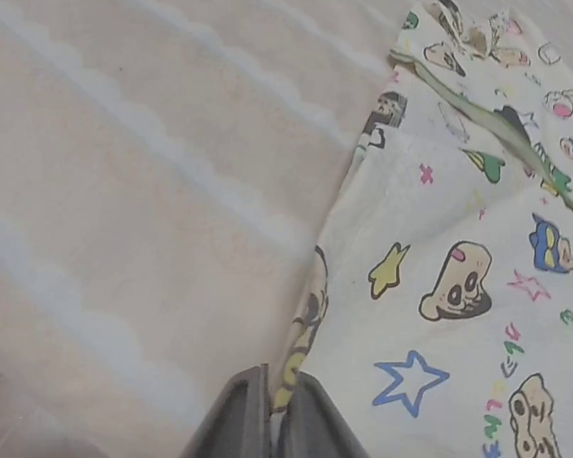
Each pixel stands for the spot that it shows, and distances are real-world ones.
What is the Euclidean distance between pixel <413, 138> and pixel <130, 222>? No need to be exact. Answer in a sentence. Measured in 3D, the distance from pixel <413, 138> to pixel <130, 222> is 0.16 metres.
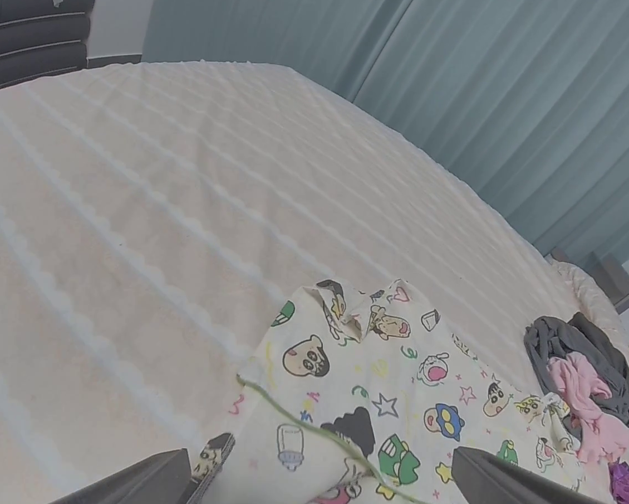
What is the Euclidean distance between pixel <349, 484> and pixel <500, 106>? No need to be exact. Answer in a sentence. Measured in 3D, the distance from pixel <349, 484> to pixel <500, 106> is 1.59 metres.
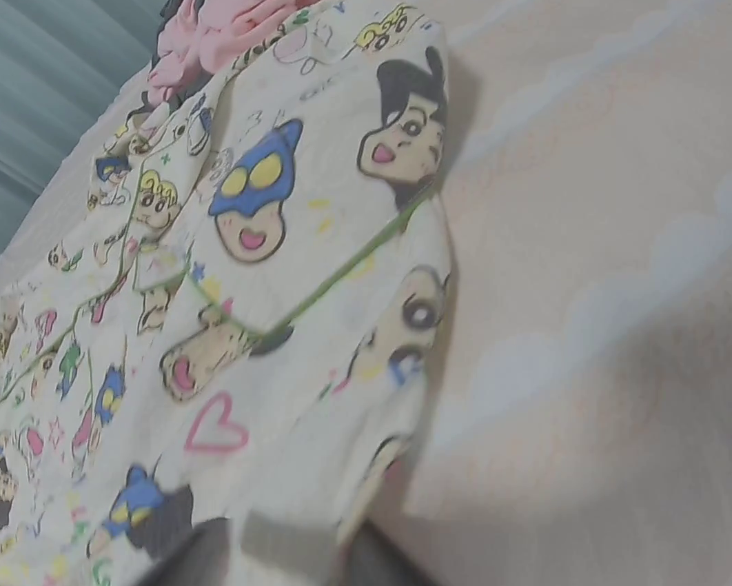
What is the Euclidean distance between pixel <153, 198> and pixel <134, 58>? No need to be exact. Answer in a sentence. Measured in 3D, the distance from pixel <153, 198> to pixel <134, 58> is 1.45 metres.
